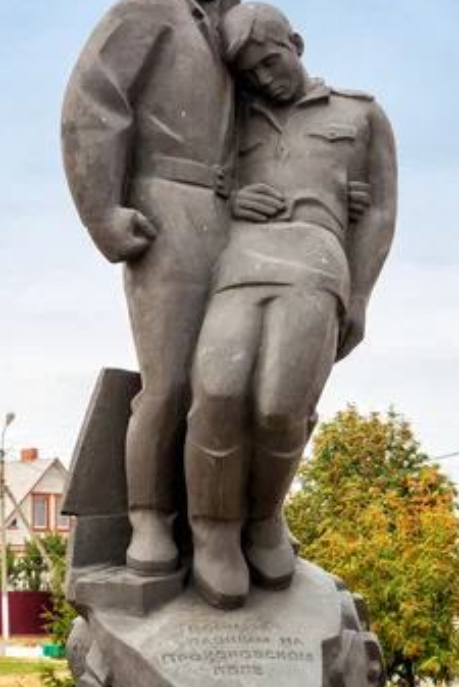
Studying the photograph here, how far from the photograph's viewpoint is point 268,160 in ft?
22.3

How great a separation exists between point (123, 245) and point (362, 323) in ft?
3.71

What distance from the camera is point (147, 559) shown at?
6.36 m

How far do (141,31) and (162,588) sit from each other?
2.37 m

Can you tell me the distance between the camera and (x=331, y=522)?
2366cm

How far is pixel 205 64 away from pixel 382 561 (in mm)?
11739

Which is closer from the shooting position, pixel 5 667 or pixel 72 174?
pixel 72 174

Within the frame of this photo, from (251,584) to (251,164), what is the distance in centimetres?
184

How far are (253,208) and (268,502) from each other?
1256 millimetres

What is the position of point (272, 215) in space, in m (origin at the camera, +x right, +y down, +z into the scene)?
(0.18, -0.55, 6.59)

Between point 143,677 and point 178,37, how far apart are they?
8.99ft

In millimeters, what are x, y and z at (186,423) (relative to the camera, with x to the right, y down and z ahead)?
(-177, 329, 6353)

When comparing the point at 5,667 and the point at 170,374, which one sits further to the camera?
the point at 5,667

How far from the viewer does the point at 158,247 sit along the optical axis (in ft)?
21.2

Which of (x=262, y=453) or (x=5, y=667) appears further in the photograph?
(x=5, y=667)

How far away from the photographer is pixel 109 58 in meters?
6.55

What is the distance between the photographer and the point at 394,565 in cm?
1760

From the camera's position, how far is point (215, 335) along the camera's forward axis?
6172 mm

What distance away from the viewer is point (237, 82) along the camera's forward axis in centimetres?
695

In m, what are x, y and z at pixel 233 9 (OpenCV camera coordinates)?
(0.02, -1.51, 6.93)

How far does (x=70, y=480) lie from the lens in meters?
6.65
